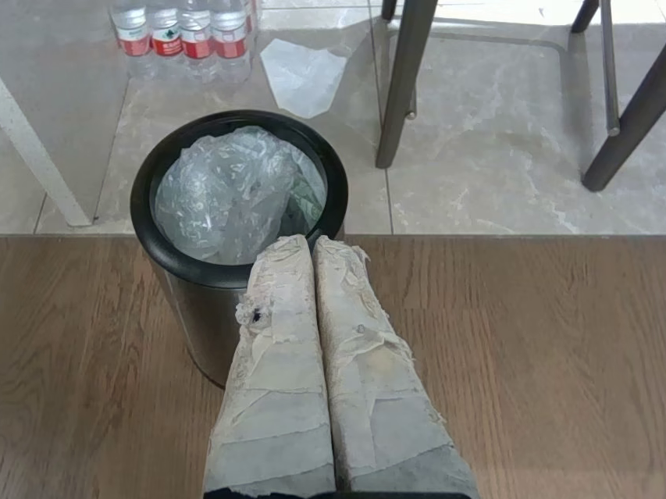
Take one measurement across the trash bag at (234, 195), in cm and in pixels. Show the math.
Actual span ≈ 17.1 cm
Edge pixels: (164, 233), (308, 157)
Apparent span = sqrt((308 - 164)^2 + (233 - 157)^2) = 163 px
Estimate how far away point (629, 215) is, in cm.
83.8
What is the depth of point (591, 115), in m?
0.94
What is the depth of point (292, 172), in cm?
51.6
